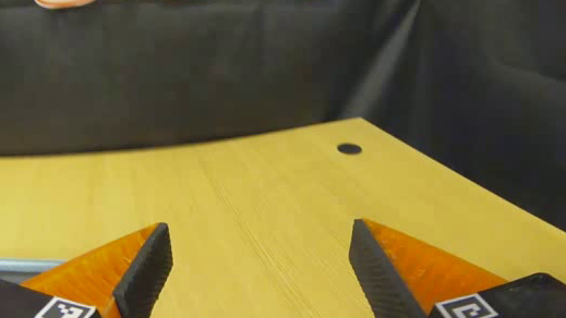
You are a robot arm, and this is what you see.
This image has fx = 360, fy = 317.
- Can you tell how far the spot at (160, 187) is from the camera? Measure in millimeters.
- about 539 millimetres
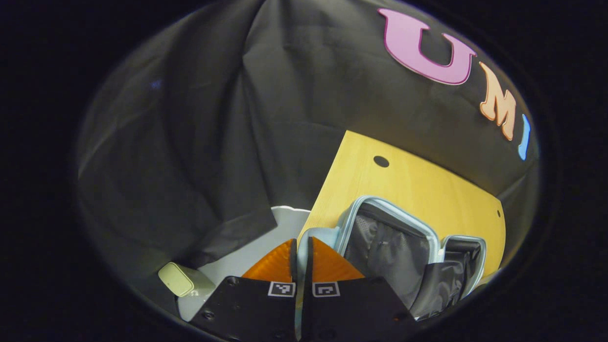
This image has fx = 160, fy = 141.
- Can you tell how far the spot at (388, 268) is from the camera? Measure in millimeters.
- about 177 millimetres
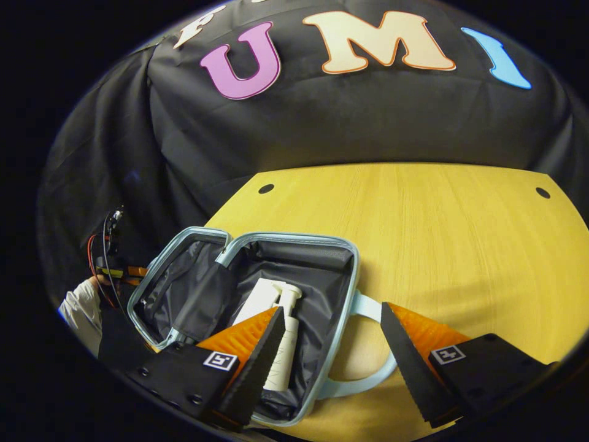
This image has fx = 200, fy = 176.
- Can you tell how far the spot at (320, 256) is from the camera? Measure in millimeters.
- about 295 millimetres
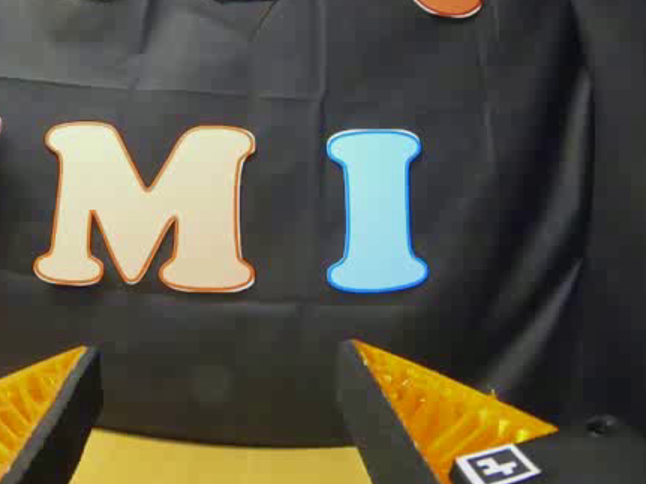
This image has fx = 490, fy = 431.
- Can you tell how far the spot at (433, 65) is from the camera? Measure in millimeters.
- about 897 millimetres
